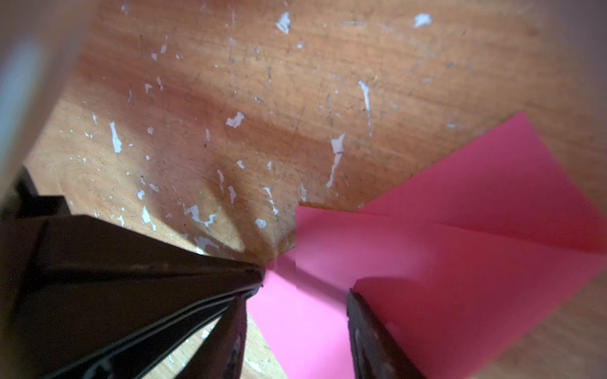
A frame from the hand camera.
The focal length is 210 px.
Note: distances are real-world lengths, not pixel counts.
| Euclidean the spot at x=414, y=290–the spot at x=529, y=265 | 0.036 meters. |
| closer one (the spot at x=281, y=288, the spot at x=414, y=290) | The spot at x=414, y=290. |
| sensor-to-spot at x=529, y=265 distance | 0.069 meters. |
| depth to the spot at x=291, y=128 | 0.094 meters. |
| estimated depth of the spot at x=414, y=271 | 0.083 meters. |
